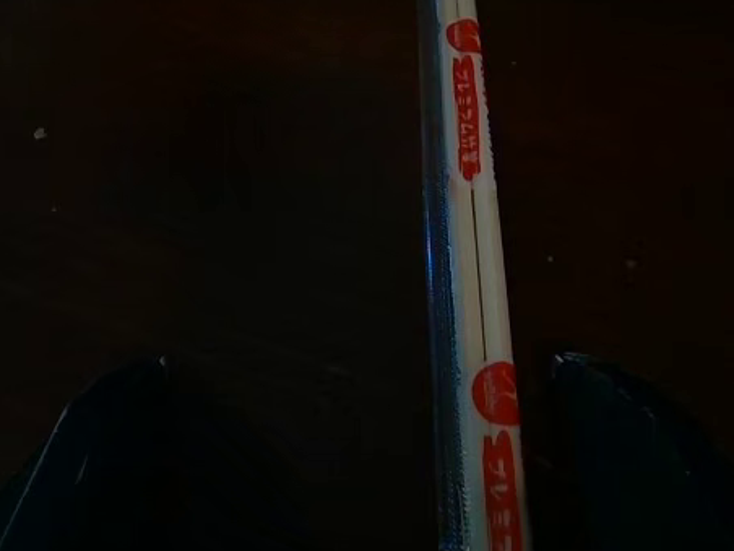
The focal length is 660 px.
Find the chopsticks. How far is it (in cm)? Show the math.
Position in the image: (471, 306)
Endpoints: (427, 294), (505, 286)
Size in pixels = √((505 - 427)² + (294 - 286)²) = 78 px
Real size ≈ 1.3 cm
Depth = focal length × real size / size in pixels = 660 × 1.3 / 78 = 11.0 cm
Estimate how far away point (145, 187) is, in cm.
12.4
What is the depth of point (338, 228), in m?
0.120
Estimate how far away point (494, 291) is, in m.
0.102
